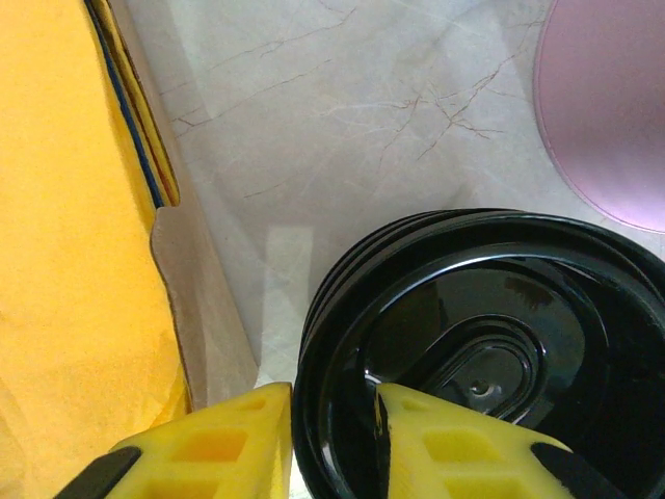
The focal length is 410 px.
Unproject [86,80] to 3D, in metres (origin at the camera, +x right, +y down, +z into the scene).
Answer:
(-0.058, -0.041, 0.098)

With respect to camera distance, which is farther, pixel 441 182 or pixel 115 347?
pixel 441 182

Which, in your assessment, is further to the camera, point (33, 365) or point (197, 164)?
point (197, 164)

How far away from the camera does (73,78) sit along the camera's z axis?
0.321 ft

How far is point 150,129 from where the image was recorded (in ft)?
0.357

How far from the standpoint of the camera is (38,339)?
102mm

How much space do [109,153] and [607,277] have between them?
0.377 ft

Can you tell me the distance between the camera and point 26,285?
10.1 cm

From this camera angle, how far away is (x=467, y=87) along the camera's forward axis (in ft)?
0.435

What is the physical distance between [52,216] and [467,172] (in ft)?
0.400

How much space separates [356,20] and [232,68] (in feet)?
0.140

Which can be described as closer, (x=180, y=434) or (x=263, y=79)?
(x=180, y=434)

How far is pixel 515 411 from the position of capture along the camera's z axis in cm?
10.7

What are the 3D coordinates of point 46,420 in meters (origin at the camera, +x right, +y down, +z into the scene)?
(-0.070, 0.042, 0.101)

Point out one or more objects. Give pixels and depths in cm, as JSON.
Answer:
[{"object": "top black round plastic lid", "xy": [468, 355], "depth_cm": 10.2}]

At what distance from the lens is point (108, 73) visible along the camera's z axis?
0.330ft

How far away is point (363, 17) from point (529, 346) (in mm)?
110

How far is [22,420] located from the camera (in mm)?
102
